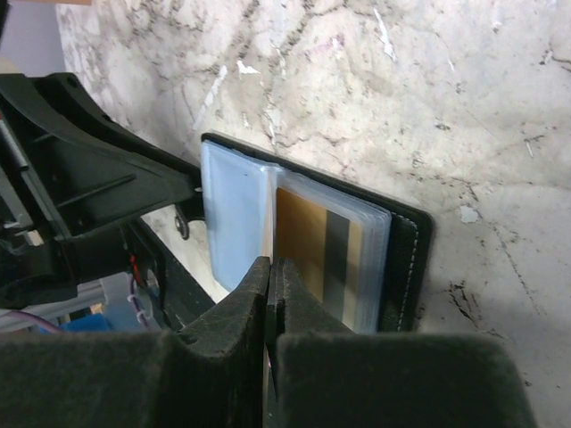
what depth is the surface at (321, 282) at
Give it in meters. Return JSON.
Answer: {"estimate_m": 0.16}
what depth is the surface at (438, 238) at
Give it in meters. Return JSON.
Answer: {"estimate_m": 0.13}
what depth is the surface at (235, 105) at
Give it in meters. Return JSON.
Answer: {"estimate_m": 0.21}
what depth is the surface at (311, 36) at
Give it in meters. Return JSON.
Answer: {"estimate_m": 0.15}
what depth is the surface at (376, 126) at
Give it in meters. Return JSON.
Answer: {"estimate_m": 0.14}
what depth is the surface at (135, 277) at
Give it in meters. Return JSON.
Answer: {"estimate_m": 0.45}
